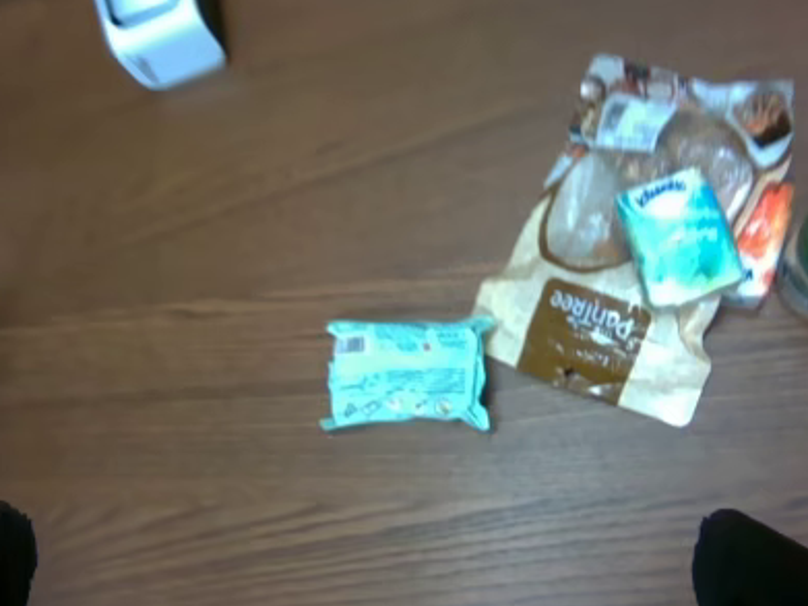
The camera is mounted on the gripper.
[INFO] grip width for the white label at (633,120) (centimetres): 4.3
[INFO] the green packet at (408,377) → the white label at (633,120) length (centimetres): 23.0
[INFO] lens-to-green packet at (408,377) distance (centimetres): 45.9
